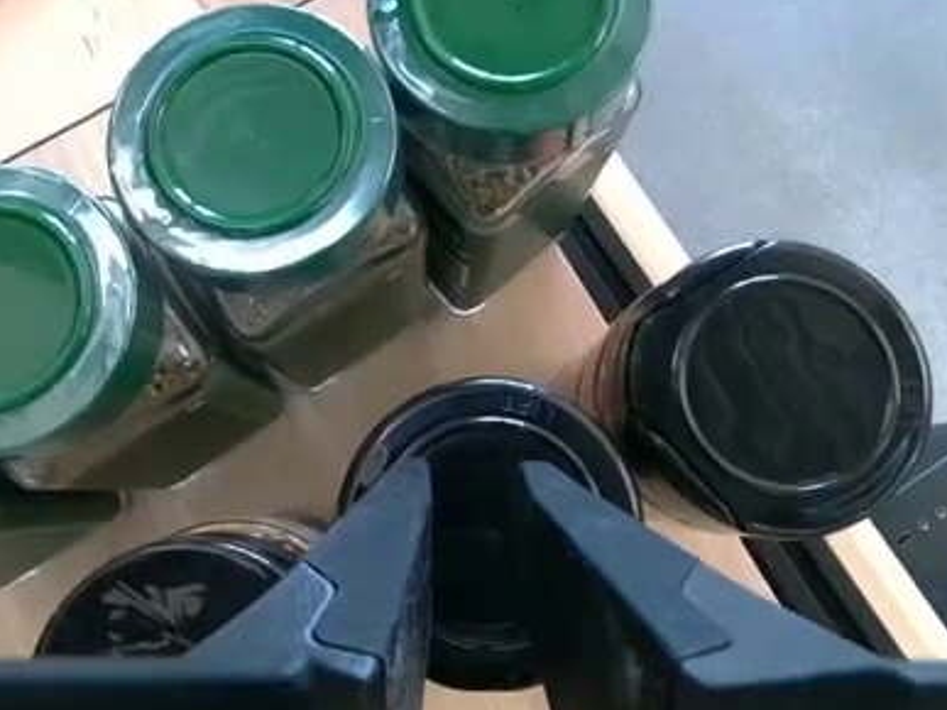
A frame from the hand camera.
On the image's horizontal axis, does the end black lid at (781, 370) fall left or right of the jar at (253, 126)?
Right.
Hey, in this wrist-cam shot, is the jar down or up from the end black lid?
Up.
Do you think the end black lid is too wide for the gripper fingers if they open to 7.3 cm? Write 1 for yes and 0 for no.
0
